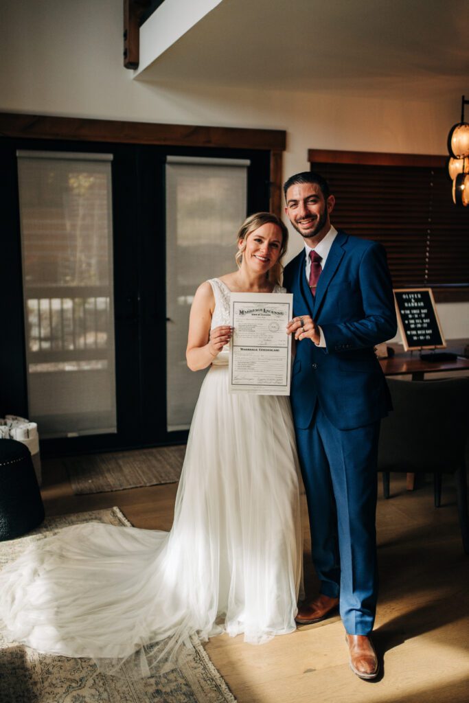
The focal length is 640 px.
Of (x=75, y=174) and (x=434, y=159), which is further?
(x=434, y=159)

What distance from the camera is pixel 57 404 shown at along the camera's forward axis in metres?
4.63

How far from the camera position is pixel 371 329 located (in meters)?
2.24

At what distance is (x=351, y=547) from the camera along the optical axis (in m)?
2.39

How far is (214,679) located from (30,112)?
360 cm

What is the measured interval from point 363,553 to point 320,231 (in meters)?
1.21

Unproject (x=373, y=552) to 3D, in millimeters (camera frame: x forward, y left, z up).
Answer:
(2418, -525, -756)

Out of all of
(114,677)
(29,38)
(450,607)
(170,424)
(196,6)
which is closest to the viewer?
(114,677)

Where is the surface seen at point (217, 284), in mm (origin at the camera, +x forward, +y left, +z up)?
(2561, 68, 267)

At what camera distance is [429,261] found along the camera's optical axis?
5.59m

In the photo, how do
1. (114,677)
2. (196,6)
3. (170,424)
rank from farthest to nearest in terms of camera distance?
(170,424) > (196,6) > (114,677)

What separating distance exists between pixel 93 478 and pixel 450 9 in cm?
338

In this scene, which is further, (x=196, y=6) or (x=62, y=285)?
(x=62, y=285)

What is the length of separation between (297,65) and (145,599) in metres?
3.26

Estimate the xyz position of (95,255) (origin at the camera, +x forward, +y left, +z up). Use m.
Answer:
(4.57, 0.99, 0.68)

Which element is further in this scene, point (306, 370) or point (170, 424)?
point (170, 424)

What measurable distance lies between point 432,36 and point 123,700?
349cm

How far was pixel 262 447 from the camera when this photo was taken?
2525 mm

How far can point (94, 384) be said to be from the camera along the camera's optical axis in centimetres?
471

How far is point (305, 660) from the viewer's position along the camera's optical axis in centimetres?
240

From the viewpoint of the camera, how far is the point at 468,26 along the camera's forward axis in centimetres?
334

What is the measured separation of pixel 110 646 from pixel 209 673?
1.26ft

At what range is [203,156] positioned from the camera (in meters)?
4.74
